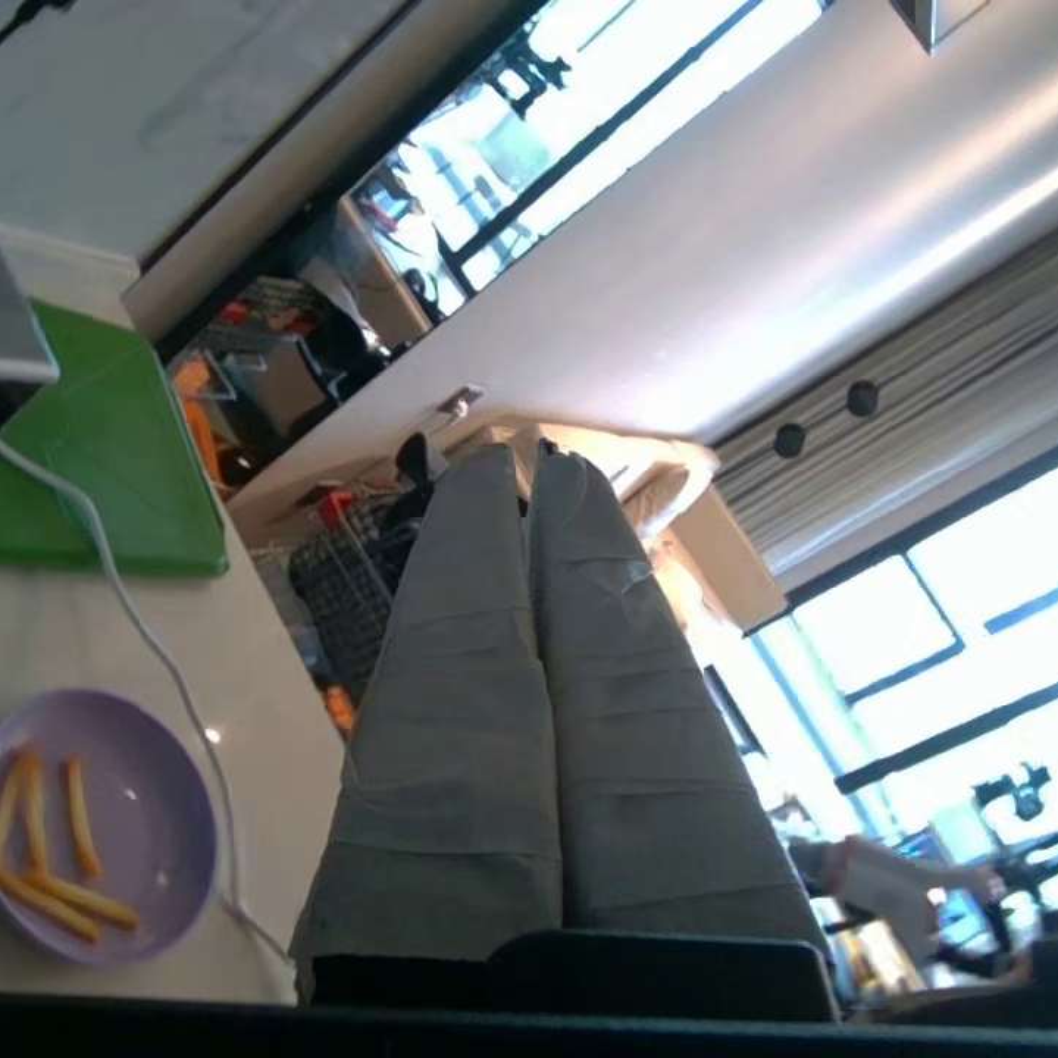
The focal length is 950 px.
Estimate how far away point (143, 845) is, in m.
0.697
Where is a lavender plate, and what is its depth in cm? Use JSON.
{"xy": [150, 810], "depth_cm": 71.2}
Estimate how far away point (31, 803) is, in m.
0.648
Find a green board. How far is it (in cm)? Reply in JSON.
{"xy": [99, 428], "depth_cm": 89.7}
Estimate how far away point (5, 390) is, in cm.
45.0
